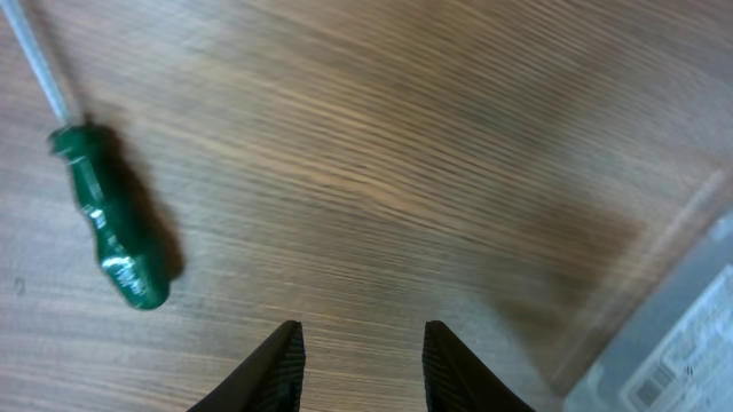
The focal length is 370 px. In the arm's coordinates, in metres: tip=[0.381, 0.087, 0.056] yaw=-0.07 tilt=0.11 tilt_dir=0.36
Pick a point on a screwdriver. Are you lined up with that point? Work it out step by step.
Screwdriver: pixel (131, 255)
Going straight down, the gripper lands at: (349, 220)
Error right in the image ≈ -0.082 m
Error up in the image ≈ -0.003 m
Image right, in the arm's axes = (cos(yaw), sin(yaw)) = (cos(-0.07), sin(-0.07)) = (0.998, -0.070)
Image up, in the arm's axes = (-sin(yaw), cos(yaw)) = (0.070, 0.998)
Move = error right * image right + error up * image up = -0.082 * (0.998, -0.070) + (-0.003) * (0.070, 0.998) = (-0.082, 0.003) m
Goal = tip + move = (0.381, 0.087) + (-0.082, 0.003) = (0.299, 0.090) m
Length of the move = sqrt((-0.082)^2 + 0.003^2) = 0.082 m
Lined up (within 0.02 m)? 0.082 >= 0.02, so no
